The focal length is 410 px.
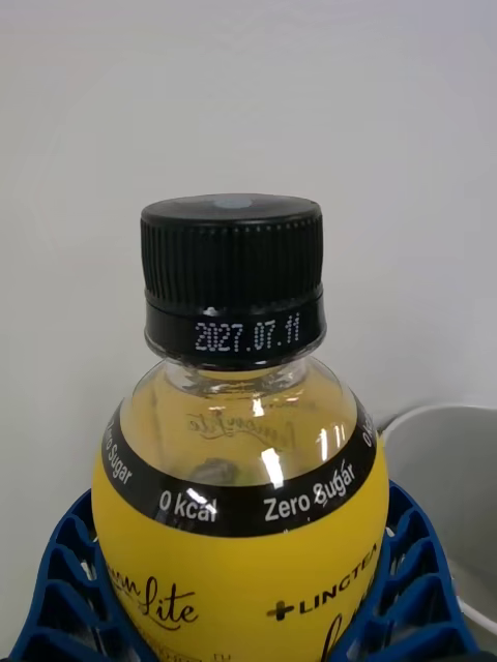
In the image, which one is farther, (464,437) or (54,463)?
(464,437)

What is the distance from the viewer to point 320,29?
0.835ft

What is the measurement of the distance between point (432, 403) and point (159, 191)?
12.50 inches

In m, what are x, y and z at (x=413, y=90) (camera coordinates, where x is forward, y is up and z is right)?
(0.287, 0.173, 0.118)

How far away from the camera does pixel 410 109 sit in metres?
0.292

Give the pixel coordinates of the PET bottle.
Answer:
[238, 538]

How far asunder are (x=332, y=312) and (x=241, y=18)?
0.654 ft

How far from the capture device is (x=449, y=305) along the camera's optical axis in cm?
35.6

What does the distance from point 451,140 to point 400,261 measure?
0.099 meters

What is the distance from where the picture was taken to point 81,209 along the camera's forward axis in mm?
234

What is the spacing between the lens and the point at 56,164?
22.5 centimetres

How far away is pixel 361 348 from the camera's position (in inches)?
13.06

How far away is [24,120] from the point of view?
0.706 ft

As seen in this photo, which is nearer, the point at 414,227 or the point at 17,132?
the point at 17,132

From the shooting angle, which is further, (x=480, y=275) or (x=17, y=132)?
(x=480, y=275)

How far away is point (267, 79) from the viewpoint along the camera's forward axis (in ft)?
0.828

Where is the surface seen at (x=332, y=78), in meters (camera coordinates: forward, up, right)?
(0.266, 0.168, 0.056)

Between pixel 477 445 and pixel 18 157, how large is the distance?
17.51 inches

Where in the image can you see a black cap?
[233,270]
